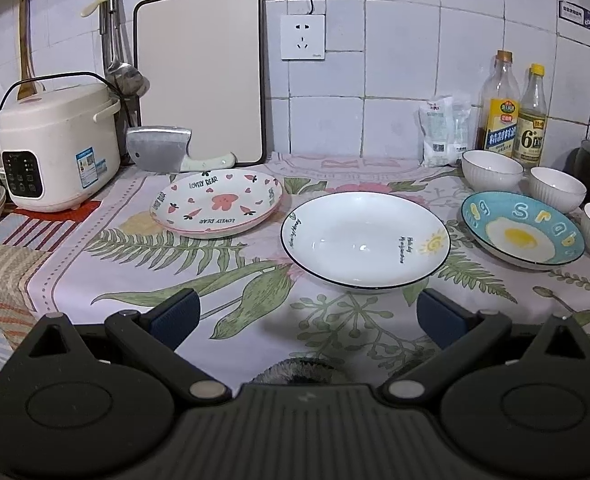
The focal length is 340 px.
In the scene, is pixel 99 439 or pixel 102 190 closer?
pixel 99 439

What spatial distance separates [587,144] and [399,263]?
580mm

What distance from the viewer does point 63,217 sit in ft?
1.684

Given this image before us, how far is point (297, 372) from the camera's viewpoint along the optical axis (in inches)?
11.33

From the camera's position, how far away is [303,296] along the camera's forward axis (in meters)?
0.355

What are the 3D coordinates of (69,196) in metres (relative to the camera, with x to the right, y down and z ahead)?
(-0.406, -0.070, 0.507)

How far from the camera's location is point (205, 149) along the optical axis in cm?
65.2

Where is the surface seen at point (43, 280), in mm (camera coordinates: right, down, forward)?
(-349, 64, 373)

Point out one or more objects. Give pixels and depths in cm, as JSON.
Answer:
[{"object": "cutting board", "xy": [201, 77], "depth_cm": 58.9}, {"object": "white black-rimmed plate", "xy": [365, 241], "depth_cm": 42.3}, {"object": "pink bear plate", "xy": [217, 202], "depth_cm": 52.5}, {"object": "rice cooker", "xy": [58, 145], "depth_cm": 45.5}, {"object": "blue egg plate", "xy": [522, 229], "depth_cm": 42.5}, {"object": "cleaver", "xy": [165, 154], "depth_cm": 64.7}]

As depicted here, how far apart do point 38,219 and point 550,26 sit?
1.139m

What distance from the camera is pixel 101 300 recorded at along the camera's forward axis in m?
0.351

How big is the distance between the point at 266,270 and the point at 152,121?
454 millimetres

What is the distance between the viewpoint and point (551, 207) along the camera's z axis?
427 mm

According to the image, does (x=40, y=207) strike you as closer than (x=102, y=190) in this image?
Yes

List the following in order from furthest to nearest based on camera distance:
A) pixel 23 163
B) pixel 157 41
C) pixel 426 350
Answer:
pixel 157 41 → pixel 23 163 → pixel 426 350

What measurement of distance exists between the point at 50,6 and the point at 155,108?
44.2 centimetres

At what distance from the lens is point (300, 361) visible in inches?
11.92

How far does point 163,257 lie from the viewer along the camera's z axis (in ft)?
1.375
